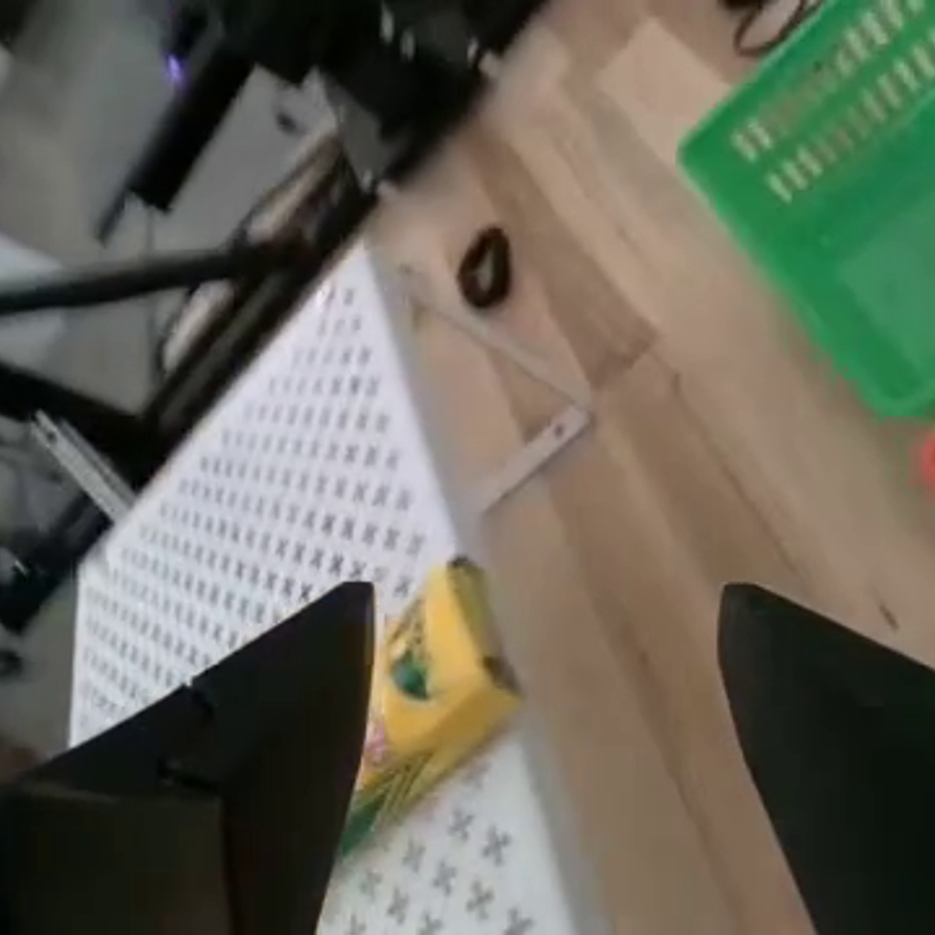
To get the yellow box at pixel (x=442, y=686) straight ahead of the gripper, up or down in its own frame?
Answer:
down
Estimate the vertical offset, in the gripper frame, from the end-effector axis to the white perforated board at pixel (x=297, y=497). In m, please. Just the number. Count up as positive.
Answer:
-0.050
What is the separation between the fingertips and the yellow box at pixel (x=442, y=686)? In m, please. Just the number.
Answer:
0.074
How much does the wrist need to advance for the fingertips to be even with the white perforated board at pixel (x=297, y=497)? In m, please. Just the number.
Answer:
0.162
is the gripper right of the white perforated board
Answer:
Yes.
